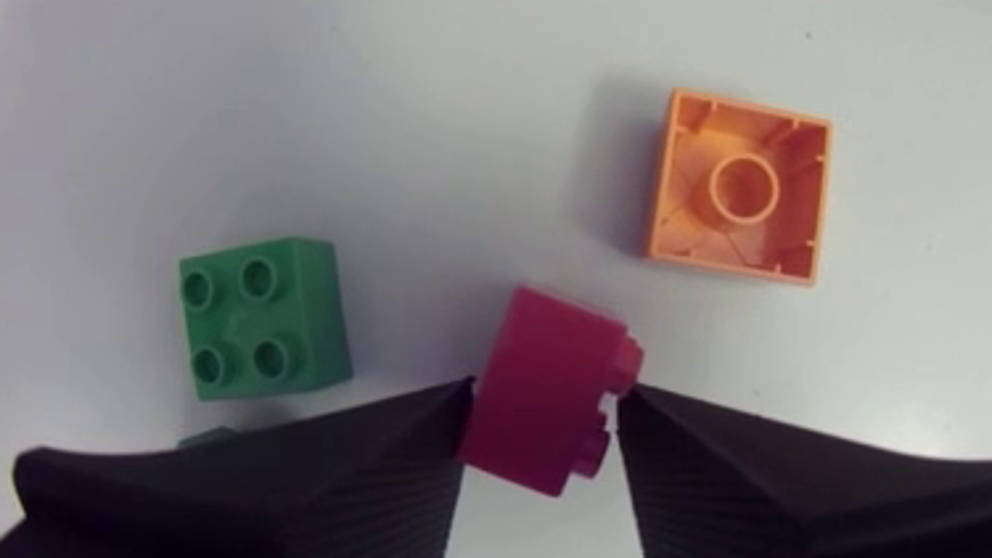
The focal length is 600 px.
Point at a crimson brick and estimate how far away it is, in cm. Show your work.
Position in the image: (548, 395)
Opposite edges: (484, 370), (608, 418)
Size in pixels = sqrt((608 - 484)^2 + (418 - 370)^2) = 133 px
True size ≈ 2.2 cm
Distance = focal length * true size / size in pixels = 600 * 2.2 / 133 = 9.9 cm
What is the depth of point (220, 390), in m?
0.111
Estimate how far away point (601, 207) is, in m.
0.128
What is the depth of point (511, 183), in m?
0.129
